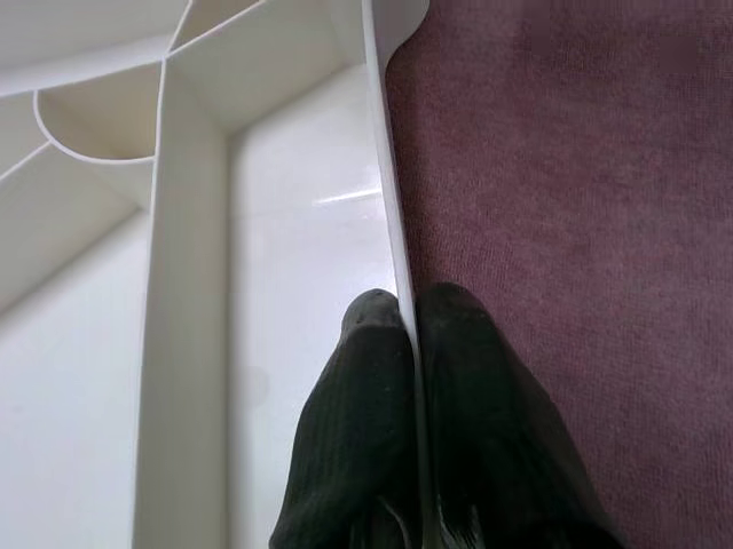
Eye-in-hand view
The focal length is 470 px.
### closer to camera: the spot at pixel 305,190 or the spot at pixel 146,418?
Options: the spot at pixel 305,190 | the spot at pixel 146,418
the spot at pixel 146,418

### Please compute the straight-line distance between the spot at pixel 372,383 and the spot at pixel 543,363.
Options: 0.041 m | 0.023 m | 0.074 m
0.074 m

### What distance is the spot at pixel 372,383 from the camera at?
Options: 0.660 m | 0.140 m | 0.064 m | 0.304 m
0.064 m

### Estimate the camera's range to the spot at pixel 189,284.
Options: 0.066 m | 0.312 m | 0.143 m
0.143 m

